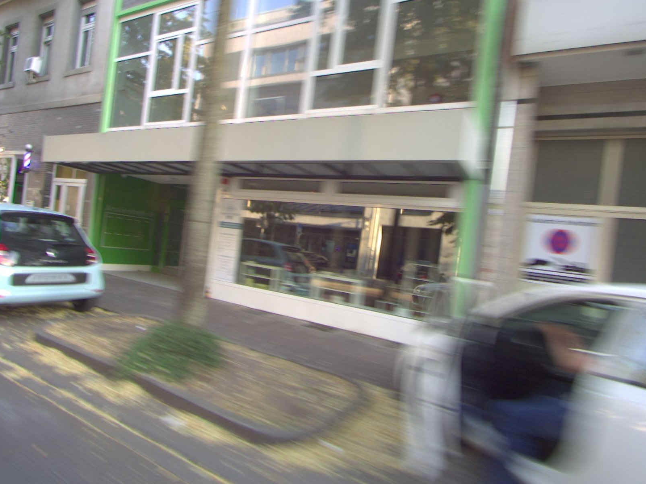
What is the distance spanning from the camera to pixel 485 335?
3051mm

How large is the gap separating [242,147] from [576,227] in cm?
544

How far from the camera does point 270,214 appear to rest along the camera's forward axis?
13.2 m

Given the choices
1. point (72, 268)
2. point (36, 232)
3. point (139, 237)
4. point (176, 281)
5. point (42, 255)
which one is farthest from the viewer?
point (139, 237)

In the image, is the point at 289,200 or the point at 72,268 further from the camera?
the point at 289,200

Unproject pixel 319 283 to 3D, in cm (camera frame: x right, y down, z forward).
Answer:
(-8, 88, 878)

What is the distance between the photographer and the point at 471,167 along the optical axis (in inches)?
208

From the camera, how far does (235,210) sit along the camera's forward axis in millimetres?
8338

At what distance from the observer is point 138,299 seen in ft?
24.8

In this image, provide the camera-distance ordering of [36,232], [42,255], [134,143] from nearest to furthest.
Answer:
[42,255]
[36,232]
[134,143]

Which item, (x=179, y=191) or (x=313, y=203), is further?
(x=179, y=191)

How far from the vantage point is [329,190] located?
23.8ft

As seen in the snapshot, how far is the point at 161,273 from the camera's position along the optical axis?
472 inches

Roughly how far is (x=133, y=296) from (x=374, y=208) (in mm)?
4984

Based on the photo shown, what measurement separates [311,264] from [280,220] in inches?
113

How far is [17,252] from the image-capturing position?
16.7 feet

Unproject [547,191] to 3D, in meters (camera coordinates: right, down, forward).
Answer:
(3.63, -0.79, 6.63)

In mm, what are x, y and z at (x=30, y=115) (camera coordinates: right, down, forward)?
(-9543, -3979, 12730)

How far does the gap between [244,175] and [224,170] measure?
40 centimetres

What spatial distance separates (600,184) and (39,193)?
14309mm

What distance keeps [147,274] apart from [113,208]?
2028 millimetres

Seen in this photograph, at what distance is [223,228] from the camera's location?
845 centimetres

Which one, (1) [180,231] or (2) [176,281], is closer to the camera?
(2) [176,281]
